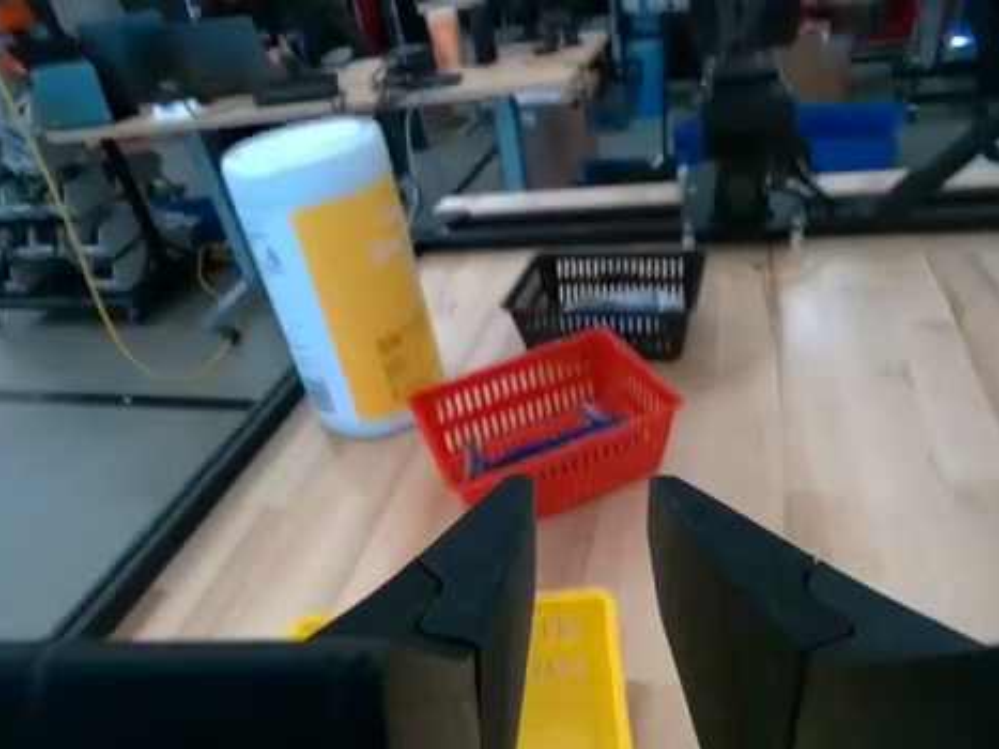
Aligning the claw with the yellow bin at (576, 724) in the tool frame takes 1.0 centimetres to the right and 19.9 centimetres down.
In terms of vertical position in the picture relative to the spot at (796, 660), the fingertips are further up.
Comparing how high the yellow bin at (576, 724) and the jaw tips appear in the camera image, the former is lower.
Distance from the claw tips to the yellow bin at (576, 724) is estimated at 25.1 centimetres.
